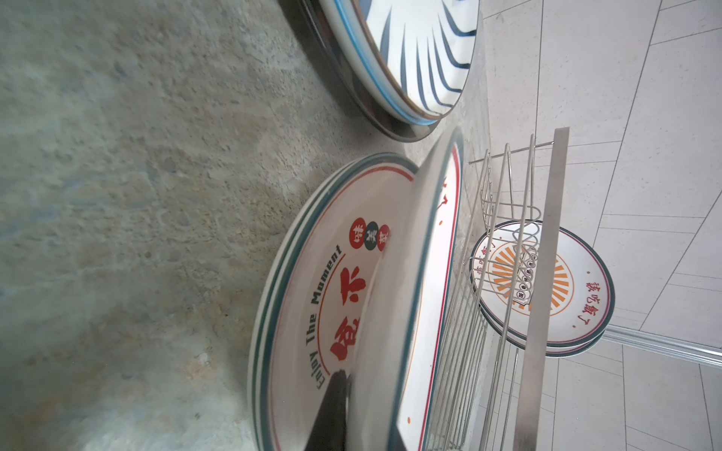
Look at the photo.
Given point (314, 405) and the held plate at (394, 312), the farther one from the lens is point (314, 405).
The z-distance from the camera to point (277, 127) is 12.1cm.
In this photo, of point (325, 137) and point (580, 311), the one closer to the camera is point (325, 137).
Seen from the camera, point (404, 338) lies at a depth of 6.3cm.
